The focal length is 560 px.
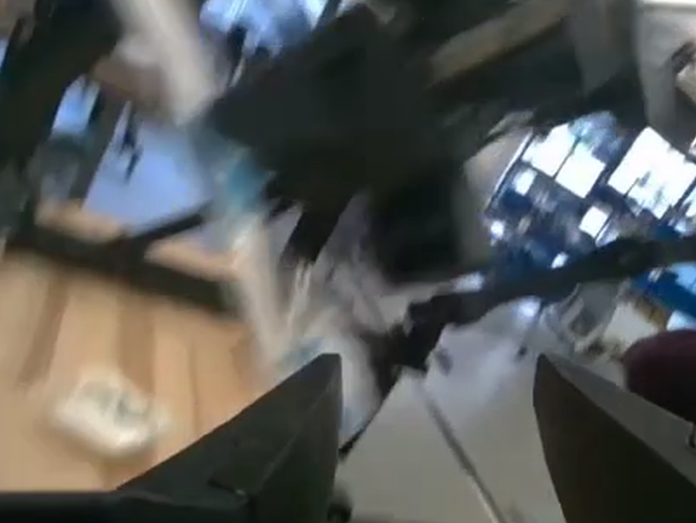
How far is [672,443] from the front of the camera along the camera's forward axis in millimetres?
65

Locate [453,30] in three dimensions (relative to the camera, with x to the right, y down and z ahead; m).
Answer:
(0.036, -0.078, 0.190)

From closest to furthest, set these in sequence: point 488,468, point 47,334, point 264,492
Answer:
point 264,492 → point 47,334 → point 488,468

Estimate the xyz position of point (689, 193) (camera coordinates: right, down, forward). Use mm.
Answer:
(3105, -618, 4851)

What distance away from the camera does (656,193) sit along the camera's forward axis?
4.75 metres

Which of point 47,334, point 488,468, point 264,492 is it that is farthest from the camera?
point 488,468

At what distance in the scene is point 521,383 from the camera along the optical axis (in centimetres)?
382.9

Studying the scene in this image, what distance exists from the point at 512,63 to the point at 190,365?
1.737ft

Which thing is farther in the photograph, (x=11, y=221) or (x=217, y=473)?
(x=11, y=221)

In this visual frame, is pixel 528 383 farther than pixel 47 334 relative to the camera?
Yes

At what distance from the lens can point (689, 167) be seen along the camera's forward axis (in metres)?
4.66

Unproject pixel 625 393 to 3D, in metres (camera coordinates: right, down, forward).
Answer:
(0.043, 0.020, 0.083)

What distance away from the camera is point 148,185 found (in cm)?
337.1

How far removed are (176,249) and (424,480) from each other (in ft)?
5.72

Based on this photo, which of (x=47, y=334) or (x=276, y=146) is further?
(x=47, y=334)

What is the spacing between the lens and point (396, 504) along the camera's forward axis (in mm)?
1998

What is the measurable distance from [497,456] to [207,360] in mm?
2363

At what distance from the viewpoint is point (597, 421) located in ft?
0.25

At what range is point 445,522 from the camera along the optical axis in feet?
6.64

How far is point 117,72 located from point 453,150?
6.138 ft

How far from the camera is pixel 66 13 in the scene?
1.642 ft

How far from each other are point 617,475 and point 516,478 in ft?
9.13

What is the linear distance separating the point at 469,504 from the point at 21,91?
2158 millimetres
